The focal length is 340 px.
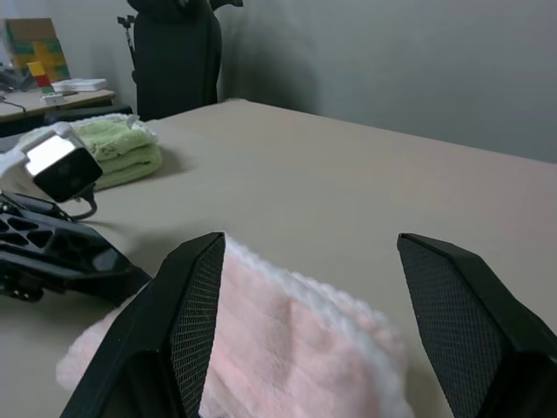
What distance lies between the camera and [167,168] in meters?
0.466

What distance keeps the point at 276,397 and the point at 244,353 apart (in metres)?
0.028

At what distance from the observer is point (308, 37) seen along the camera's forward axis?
0.856 metres

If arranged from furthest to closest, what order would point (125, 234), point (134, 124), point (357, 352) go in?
point (134, 124) > point (125, 234) > point (357, 352)

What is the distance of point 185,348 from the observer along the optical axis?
0.214 ft

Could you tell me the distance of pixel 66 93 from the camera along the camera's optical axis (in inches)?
48.01

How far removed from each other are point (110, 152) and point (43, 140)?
20.7cm

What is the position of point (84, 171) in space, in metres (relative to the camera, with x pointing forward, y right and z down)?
(0.217, -0.121, -0.024)

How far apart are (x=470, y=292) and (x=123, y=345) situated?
2.58 inches

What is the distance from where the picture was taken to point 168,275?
7.2cm

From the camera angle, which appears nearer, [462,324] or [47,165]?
[462,324]

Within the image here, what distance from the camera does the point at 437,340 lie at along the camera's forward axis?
0.079m

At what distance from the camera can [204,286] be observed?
0.079 meters

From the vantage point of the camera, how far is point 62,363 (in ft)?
0.591

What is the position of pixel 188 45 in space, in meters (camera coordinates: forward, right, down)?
(0.866, -0.218, -0.417)

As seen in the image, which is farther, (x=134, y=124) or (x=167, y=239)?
(x=134, y=124)

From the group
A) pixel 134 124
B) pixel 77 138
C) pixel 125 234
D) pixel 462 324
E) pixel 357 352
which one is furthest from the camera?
pixel 134 124

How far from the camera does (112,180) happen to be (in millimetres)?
423

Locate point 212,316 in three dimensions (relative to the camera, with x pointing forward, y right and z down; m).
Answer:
(0.086, -0.015, 0.027)

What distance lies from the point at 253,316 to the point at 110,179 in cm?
31.7

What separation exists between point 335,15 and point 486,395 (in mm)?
905

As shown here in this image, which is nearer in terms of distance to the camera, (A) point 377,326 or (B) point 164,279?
(B) point 164,279
